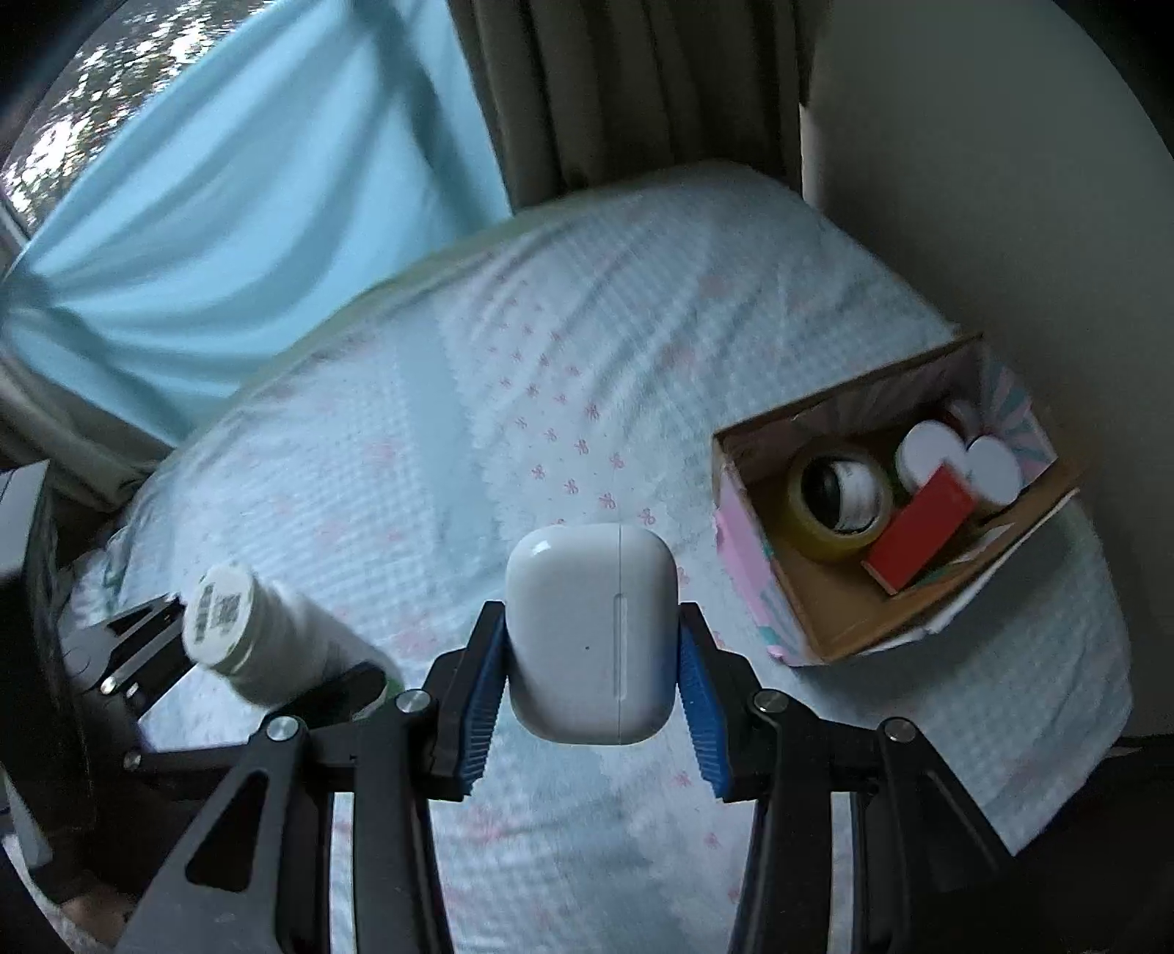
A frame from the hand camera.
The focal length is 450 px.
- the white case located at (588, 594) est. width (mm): 41
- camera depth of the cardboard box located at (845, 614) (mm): 308
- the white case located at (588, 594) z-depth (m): 0.104
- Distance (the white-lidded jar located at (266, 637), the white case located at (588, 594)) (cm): 9.8
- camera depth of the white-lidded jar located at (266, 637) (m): 0.105
